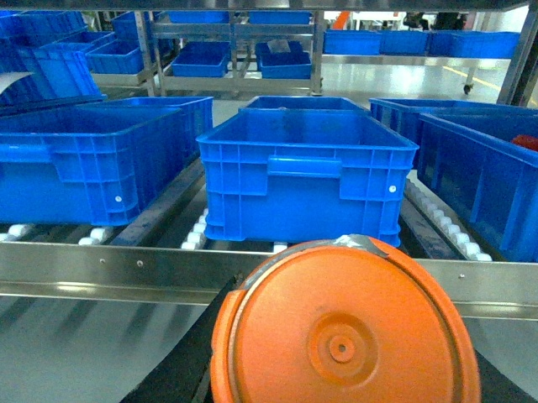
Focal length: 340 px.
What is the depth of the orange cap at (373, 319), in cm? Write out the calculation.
Real size ~ 5.0 cm
Edges: (216, 319), (461, 319)
Size in the image = 461 - 216 = 245 px
Depth = focal length * real size / size in the image = 340 * 5.0 / 245 = 6.9 cm
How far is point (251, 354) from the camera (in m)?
0.079
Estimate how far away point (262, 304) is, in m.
0.068
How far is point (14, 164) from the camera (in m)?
0.535
